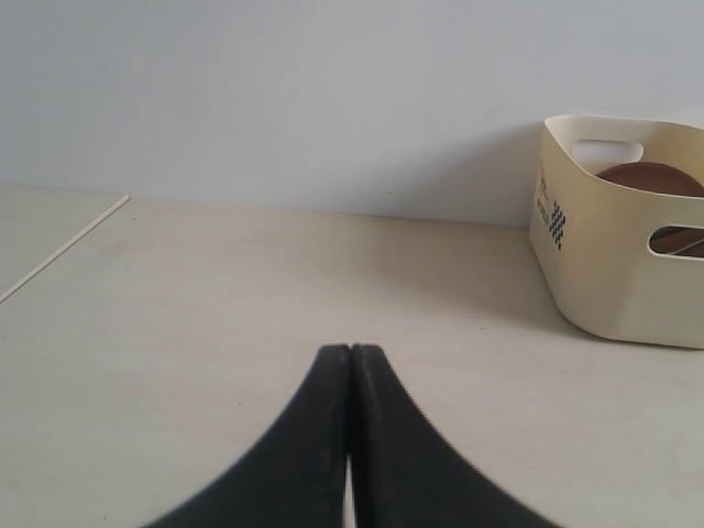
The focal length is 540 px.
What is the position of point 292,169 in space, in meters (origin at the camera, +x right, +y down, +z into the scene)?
(-0.073, -0.090, 0.691)

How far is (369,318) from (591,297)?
0.20m

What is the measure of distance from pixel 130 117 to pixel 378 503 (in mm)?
699

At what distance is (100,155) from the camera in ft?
2.33

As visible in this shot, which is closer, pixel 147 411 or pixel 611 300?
pixel 147 411

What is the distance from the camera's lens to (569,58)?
23.20 inches

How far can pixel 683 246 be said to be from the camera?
1.483 ft

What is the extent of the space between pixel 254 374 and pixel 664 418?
313 mm

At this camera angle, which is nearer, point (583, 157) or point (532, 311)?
point (532, 311)

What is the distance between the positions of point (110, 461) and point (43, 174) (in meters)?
0.51

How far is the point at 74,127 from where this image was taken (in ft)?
2.28

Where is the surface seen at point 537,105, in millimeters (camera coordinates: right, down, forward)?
(213, -153, 618)

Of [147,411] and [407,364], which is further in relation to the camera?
[407,364]

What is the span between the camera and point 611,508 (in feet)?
1.10

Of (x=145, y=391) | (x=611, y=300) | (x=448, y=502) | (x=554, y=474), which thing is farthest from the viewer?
(x=611, y=300)

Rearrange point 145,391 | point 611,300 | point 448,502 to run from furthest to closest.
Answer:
point 611,300
point 145,391
point 448,502

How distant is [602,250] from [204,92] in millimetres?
470

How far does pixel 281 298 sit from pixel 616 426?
305mm

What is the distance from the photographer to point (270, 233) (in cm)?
66.0

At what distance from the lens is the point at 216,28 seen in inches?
24.10

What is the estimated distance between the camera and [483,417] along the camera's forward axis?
0.40 meters

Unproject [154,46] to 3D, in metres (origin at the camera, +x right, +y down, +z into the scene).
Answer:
(-0.225, -0.223, 0.630)

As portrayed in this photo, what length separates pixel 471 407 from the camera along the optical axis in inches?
16.10
